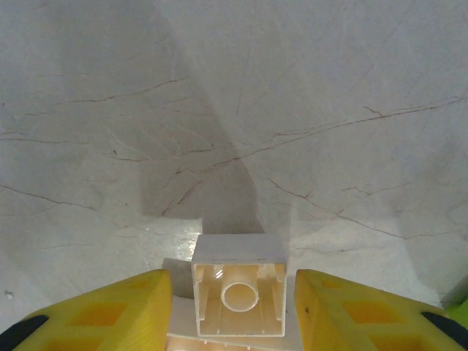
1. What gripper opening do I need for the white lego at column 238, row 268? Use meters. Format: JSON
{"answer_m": 0.031}
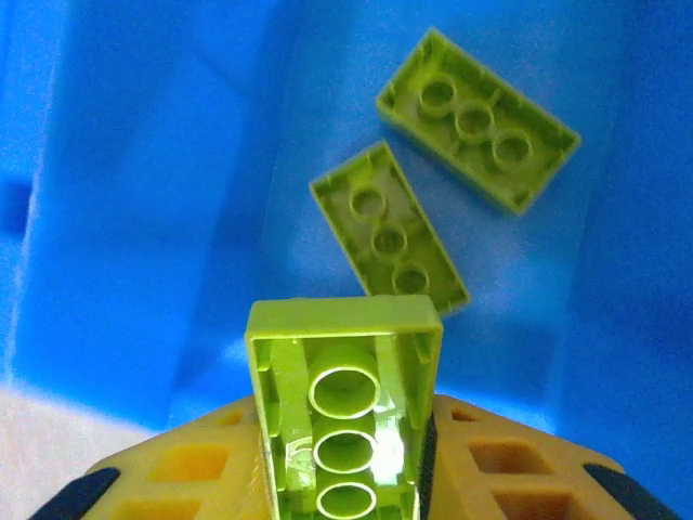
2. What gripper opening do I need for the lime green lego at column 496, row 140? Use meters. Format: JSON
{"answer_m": 0.033}
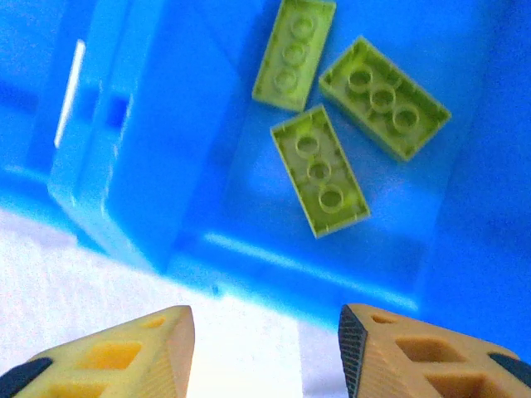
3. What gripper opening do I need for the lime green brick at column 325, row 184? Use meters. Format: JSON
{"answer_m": 0.032}
